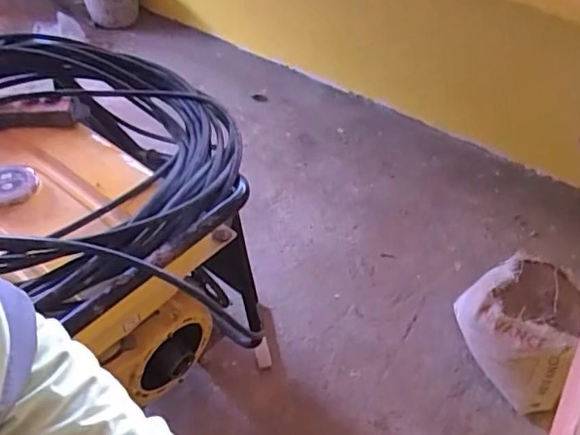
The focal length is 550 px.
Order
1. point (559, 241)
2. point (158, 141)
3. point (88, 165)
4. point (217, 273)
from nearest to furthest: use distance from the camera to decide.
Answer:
point (88, 165)
point (217, 273)
point (158, 141)
point (559, 241)

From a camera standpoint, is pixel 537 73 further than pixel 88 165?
Yes

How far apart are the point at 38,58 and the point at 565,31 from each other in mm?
1436

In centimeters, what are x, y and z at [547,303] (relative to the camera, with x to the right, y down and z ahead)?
(65.2, 22.0, 135.6)

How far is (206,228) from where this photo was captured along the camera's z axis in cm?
87.1

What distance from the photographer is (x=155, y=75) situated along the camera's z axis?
1.186m

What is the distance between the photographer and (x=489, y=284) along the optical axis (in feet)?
4.749

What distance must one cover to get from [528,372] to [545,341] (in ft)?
0.326

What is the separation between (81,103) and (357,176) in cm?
110.9

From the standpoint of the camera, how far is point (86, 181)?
0.971m

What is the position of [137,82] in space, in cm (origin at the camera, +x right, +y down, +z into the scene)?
(-31.6, -27.7, 117.2)

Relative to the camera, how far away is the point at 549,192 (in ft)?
6.370

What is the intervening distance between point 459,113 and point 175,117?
134.4 centimetres

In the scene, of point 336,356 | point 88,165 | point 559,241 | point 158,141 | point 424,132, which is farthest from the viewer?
point 424,132

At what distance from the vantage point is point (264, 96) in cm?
223.4

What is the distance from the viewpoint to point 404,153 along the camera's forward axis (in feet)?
6.872

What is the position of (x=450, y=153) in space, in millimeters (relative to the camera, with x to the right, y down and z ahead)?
(616, -239, 2095)

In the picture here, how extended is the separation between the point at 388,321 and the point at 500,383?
1.151 ft

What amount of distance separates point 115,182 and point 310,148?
45.95 inches

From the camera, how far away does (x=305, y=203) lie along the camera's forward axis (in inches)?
73.13

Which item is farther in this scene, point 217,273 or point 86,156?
point 217,273

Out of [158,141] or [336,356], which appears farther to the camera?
[336,356]

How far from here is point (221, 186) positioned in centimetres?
93.5
